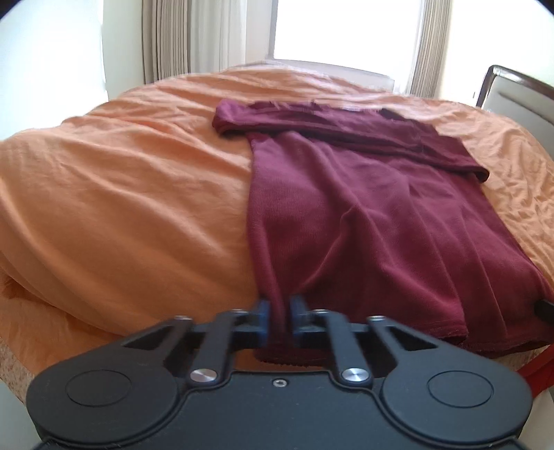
Checking: how far is the orange duvet at column 121, row 208 from my camera right now?
Approximately 0.178 meters

does the point at column 275, row 242 sit closer to the lens than the point at column 208, row 182 does
Return a boolean.
True

In this picture, how far from the camera is the point at column 133, row 309?
Approximately 0.157 meters

